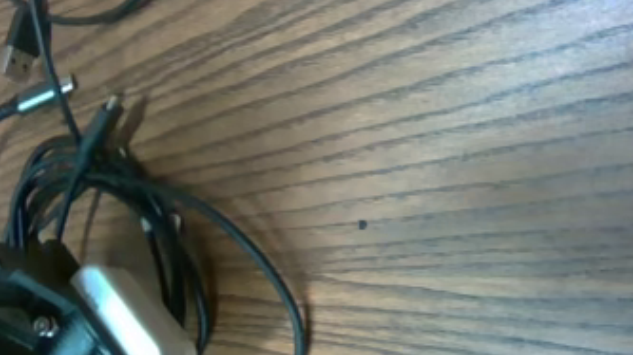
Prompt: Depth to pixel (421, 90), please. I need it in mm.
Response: around 206 mm

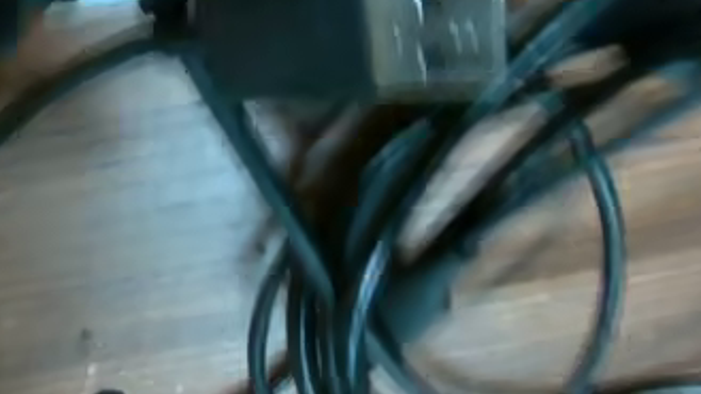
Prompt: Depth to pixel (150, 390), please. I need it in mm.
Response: around 144 mm

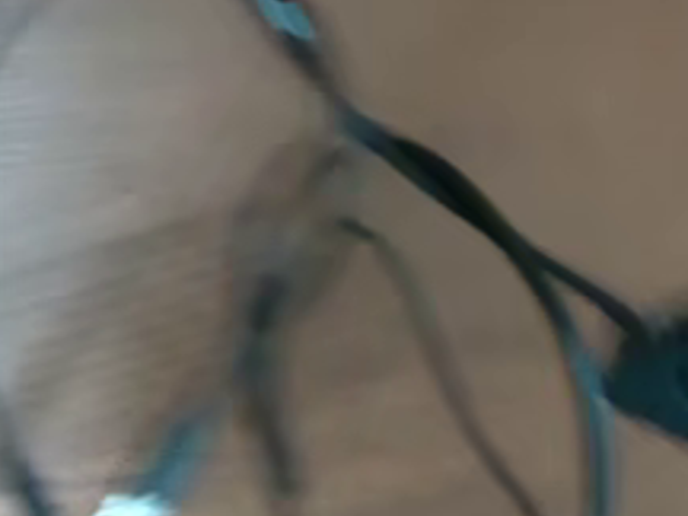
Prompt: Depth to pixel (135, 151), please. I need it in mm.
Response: around 440 mm

